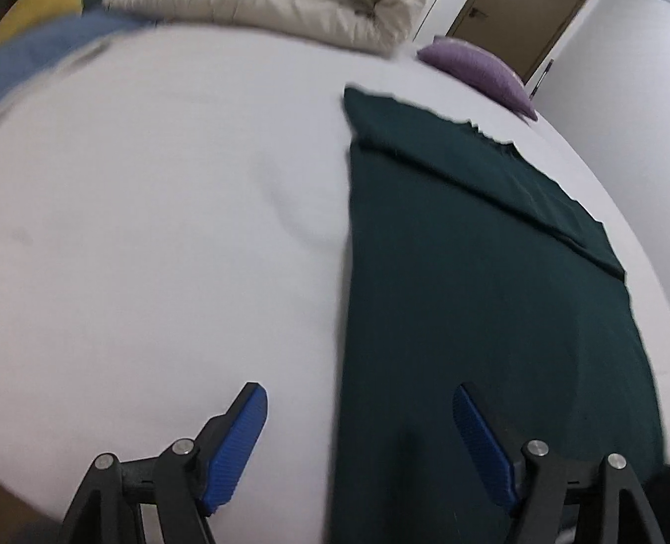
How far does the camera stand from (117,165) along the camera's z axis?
19.1cm

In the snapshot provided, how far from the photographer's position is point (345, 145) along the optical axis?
0.281 meters

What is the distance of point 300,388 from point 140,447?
0.086 metres

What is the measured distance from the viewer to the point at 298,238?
7.72 inches

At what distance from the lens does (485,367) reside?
6.78 inches

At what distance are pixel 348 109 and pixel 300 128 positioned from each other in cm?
8.2

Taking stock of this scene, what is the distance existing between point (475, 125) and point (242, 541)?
0.590 metres

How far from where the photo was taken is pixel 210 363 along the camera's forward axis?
135mm

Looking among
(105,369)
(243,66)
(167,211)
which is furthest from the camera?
(243,66)

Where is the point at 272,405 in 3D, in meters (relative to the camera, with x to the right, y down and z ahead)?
(-0.030, 0.062, 0.132)

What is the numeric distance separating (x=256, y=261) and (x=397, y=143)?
0.215m

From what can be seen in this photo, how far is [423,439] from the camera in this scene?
13.6 cm

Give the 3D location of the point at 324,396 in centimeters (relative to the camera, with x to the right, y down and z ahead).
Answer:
(-0.6, 6.1, 14.2)

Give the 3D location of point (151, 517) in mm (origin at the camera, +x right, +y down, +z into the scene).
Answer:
(-84, 102, 81)

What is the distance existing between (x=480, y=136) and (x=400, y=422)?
1.553 ft

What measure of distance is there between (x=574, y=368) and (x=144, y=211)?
359mm

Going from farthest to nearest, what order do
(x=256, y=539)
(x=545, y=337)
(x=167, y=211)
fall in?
(x=545, y=337)
(x=167, y=211)
(x=256, y=539)

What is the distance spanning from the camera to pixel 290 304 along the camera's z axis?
167 millimetres

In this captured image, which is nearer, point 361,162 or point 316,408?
point 316,408

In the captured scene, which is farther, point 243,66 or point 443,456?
point 243,66

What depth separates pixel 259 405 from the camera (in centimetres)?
11.0

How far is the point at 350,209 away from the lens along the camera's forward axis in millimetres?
226
